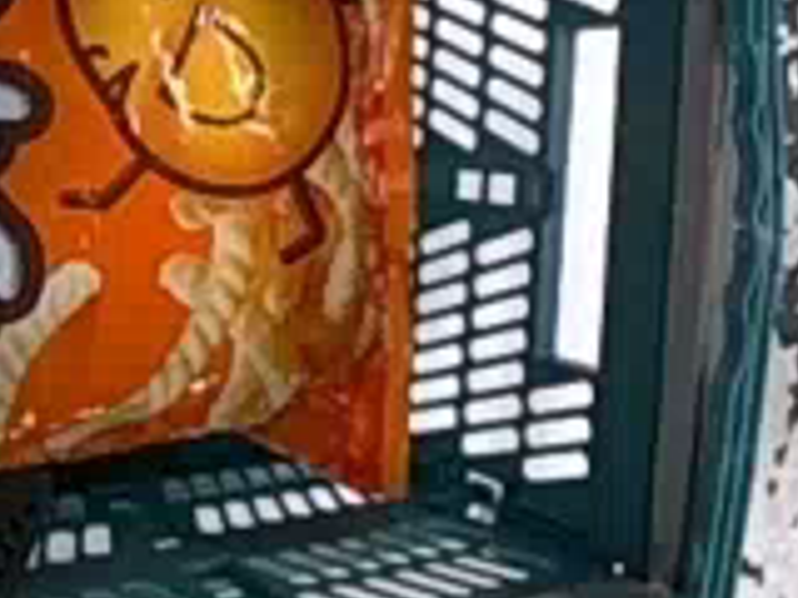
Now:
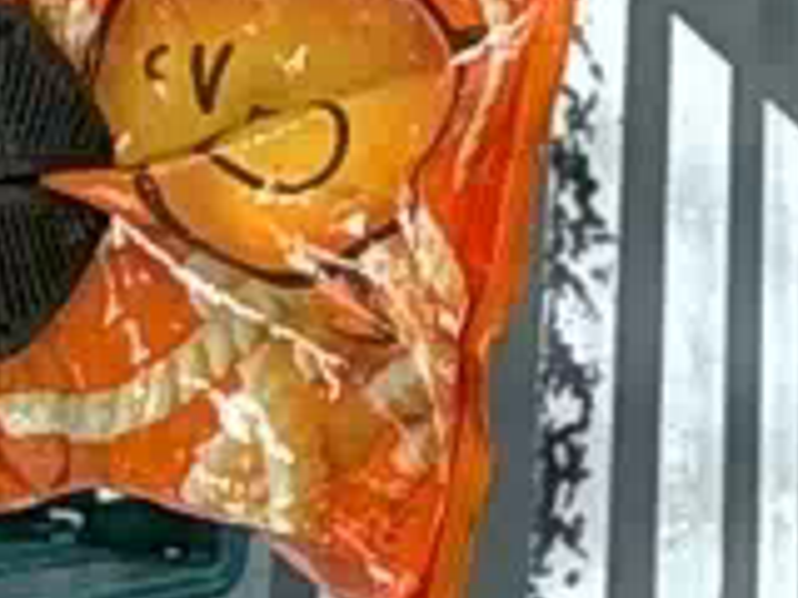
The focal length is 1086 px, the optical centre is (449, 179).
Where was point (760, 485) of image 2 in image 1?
out of view
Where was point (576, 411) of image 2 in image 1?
out of view
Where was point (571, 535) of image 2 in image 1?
out of view
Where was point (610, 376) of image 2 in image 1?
out of view
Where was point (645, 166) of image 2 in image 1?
out of view
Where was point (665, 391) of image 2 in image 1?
out of view
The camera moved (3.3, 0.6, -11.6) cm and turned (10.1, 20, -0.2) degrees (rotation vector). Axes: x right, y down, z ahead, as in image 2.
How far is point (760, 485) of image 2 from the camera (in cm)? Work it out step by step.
Match in image 1: out of view, so can't triangulate
Depth by eye ≈ 377.5 cm
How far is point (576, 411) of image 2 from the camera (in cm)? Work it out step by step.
Match in image 1: out of view, so can't triangulate
Depth by eye ≈ 258.4 cm
